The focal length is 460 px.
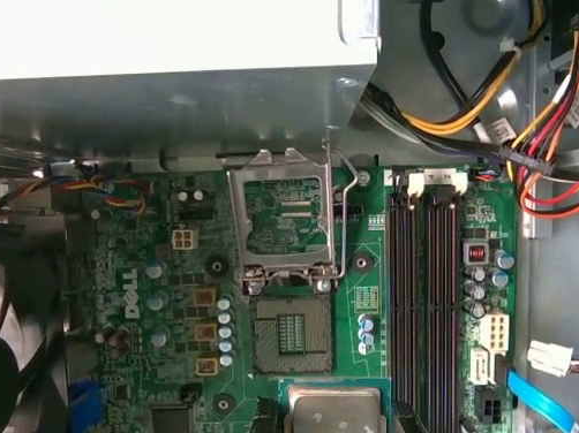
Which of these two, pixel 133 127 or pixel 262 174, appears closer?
pixel 133 127

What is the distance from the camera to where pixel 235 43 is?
9.4cm

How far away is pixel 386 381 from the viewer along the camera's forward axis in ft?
0.502

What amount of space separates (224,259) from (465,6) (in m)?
0.181

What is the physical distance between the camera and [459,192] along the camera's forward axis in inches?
8.50

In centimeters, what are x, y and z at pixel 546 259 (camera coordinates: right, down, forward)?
(14.1, 2.4, 24.4)

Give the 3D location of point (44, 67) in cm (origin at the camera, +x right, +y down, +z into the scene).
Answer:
(-5.0, -3.0, 9.5)

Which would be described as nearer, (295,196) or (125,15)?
(125,15)

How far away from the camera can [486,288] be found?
0.755 ft

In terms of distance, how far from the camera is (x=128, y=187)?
0.237m

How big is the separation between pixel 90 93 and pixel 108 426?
200mm

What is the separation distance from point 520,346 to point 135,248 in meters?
0.213

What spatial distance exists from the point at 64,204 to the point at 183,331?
0.086 metres

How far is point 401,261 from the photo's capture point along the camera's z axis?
22.8 cm

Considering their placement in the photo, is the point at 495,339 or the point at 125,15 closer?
the point at 125,15

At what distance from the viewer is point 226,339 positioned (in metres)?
0.234

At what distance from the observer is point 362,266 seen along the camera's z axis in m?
0.234
